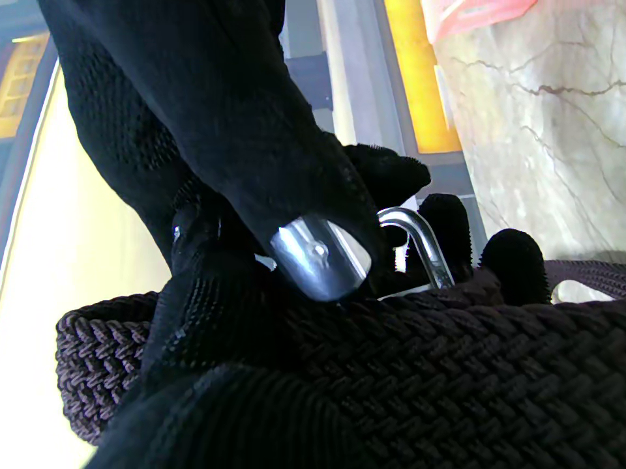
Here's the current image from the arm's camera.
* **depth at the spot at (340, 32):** 60.7 centimetres
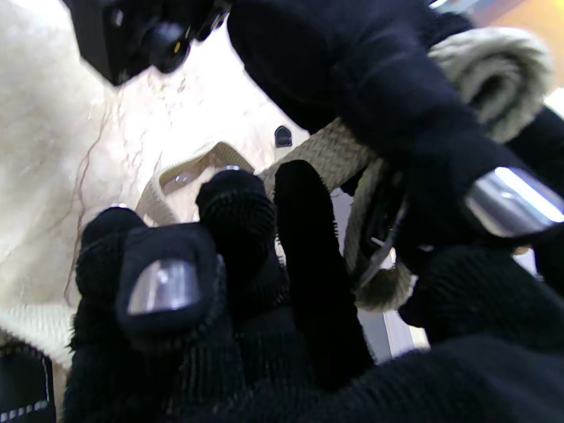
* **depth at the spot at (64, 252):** 19.1 centimetres
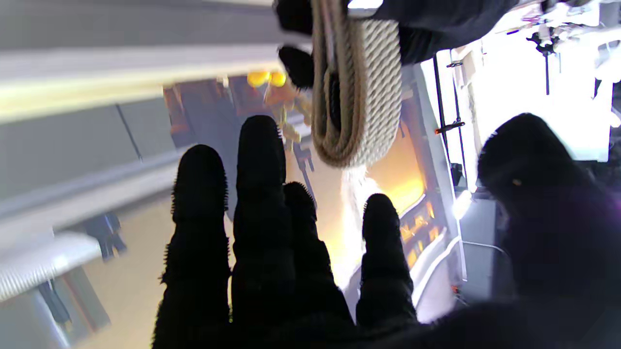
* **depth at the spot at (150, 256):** 36.5 centimetres
